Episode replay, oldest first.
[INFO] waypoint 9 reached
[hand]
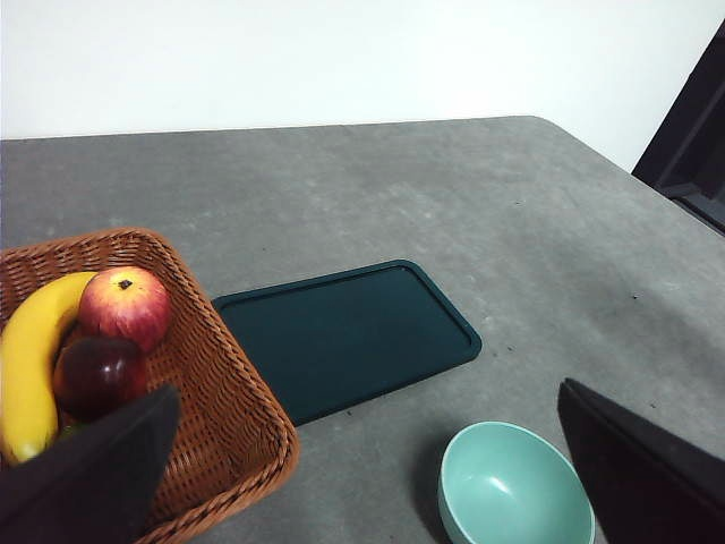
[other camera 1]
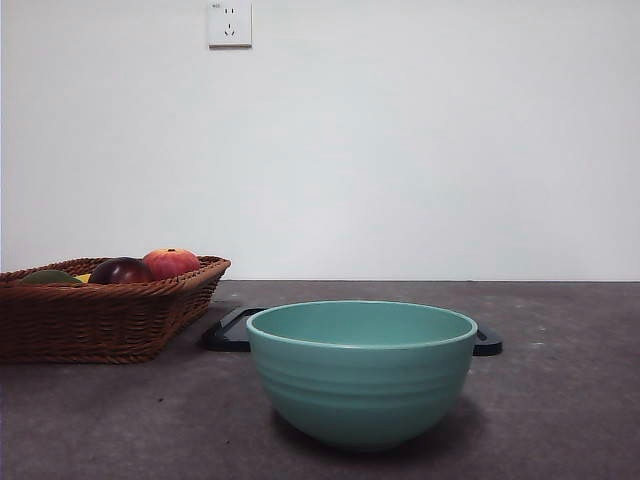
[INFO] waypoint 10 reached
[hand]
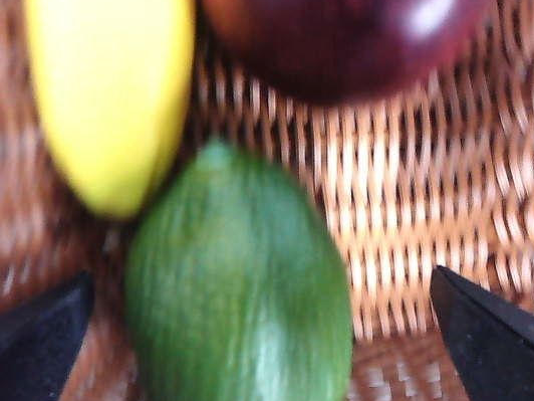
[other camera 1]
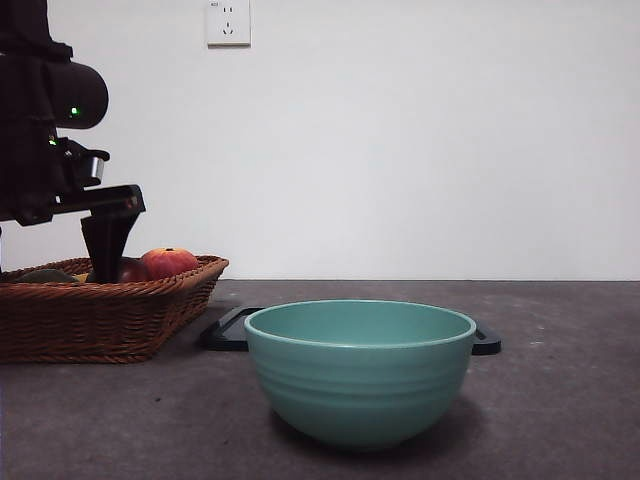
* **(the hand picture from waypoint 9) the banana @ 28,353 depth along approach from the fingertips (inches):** 9.1
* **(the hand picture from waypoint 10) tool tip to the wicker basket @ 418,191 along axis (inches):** 1.8
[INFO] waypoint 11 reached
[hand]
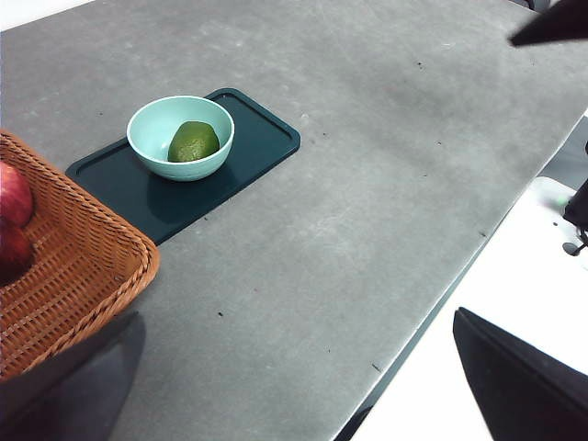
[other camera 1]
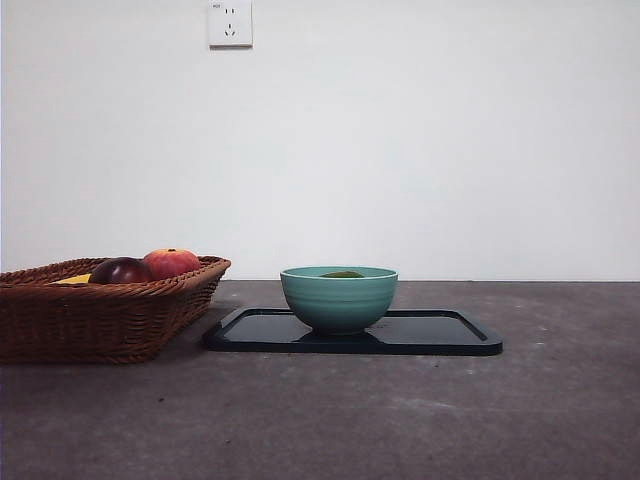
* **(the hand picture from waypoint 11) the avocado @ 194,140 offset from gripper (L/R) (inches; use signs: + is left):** +5.1
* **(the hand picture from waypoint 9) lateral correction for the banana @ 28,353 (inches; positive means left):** +10.0
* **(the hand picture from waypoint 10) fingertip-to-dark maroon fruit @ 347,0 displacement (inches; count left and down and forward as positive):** [-0.6, -2.8, -0.4]
